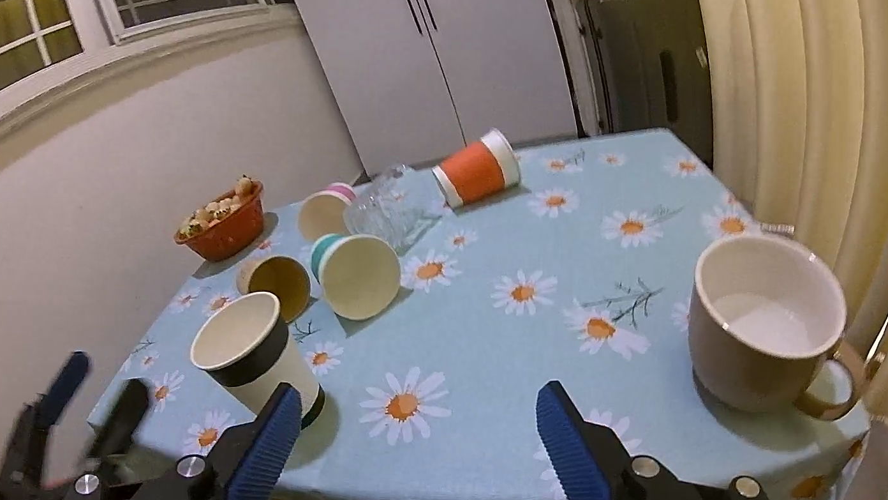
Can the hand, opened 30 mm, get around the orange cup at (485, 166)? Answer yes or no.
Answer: no
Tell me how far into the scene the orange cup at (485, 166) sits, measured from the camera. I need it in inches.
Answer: I'd estimate 16.9 in.
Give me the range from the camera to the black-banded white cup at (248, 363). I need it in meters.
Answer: Roughly 0.227 m from the viewpoint.
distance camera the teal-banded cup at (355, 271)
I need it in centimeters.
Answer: 33.8 cm, roughly.
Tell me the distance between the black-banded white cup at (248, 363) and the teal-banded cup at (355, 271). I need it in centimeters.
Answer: Estimated: 13.8 cm.
